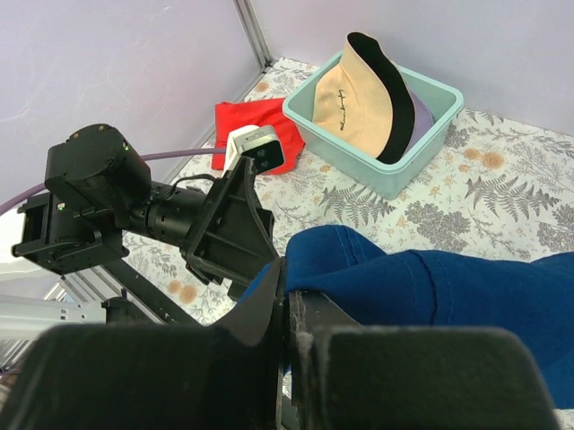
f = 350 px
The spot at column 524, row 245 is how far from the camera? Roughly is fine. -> around 24 inches
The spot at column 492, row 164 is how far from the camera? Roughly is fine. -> around 27 inches
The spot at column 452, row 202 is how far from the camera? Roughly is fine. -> around 27 inches
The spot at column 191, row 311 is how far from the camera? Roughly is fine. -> around 28 inches
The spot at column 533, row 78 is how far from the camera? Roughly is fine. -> around 25 inches
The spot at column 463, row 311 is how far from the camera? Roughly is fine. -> around 5 inches
